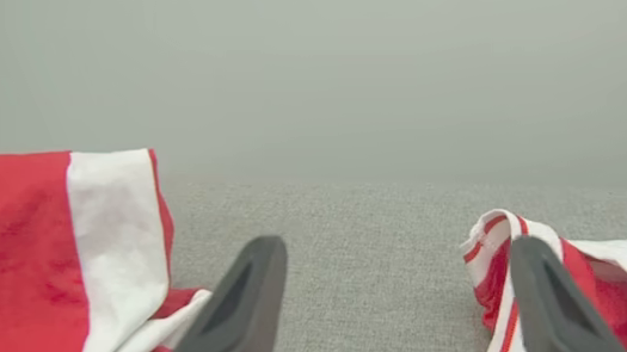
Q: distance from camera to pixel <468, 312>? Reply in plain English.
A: The estimated depth of pixel <468, 312> from the camera is 263 mm.
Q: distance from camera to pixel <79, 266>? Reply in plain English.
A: The estimated depth of pixel <79, 266> from the camera is 251 mm.
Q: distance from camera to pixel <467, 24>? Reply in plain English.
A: The estimated depth of pixel <467, 24> from the camera is 625 mm.
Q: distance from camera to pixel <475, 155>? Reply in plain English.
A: The estimated depth of pixel <475, 155> from the camera is 688 mm.
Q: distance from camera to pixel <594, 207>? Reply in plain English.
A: The estimated depth of pixel <594, 207> from the camera is 354 mm.
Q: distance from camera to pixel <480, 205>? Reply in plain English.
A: The estimated depth of pixel <480, 205> from the camera is 365 mm.
